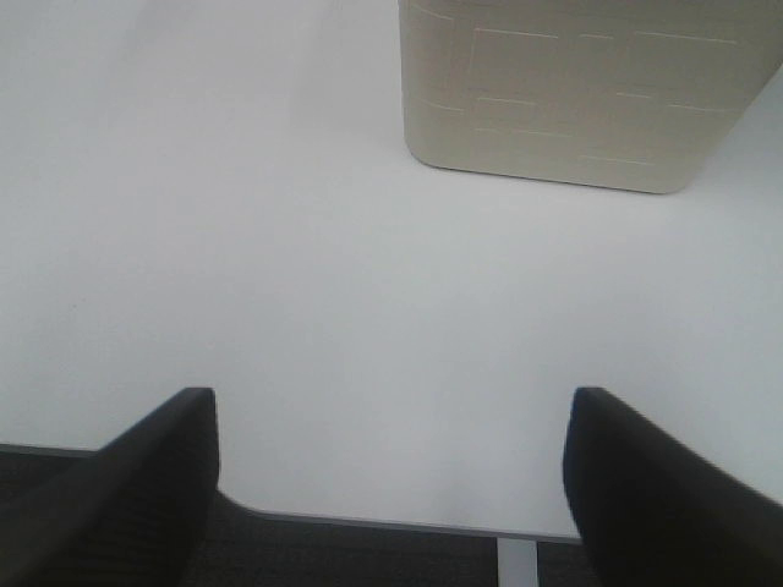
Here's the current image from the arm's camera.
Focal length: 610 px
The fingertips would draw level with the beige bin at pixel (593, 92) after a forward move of 27.3 centimeters.
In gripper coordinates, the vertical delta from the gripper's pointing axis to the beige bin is 4.2 centimeters up.
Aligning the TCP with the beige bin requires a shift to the right.
